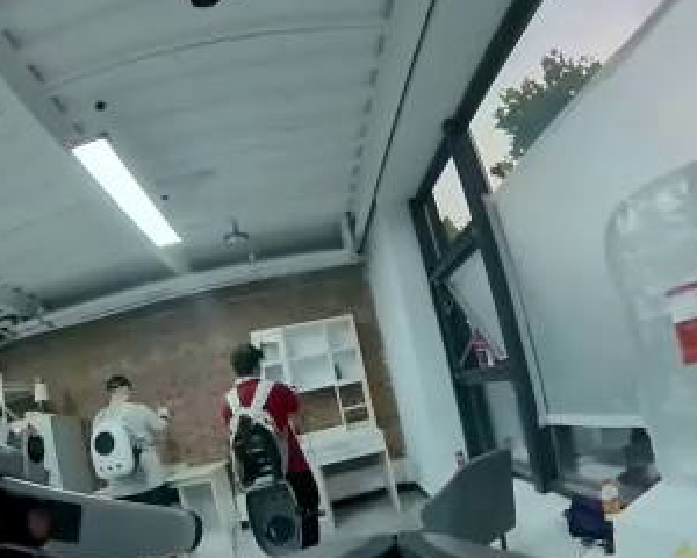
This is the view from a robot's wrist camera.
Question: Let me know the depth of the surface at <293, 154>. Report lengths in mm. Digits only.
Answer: 2688

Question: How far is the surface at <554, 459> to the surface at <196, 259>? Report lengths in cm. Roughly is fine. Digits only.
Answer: 380

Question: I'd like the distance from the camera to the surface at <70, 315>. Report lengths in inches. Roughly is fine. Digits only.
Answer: 137

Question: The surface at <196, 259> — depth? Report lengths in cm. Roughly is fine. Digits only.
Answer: 383

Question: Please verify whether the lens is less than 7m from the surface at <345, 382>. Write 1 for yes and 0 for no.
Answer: 1

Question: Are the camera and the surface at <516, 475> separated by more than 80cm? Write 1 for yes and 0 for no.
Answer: 1

